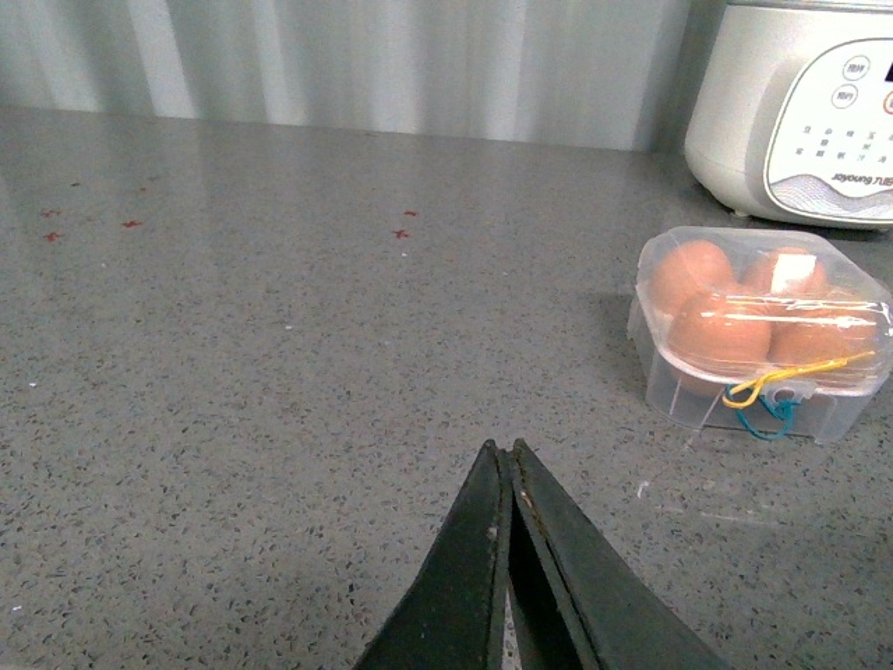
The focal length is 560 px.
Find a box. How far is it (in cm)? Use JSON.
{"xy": [768, 310], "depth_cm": 23.4}
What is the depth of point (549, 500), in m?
0.08
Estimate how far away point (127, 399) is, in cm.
25.6
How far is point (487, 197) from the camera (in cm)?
52.5
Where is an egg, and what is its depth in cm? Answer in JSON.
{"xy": [695, 265], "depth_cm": 27.7}
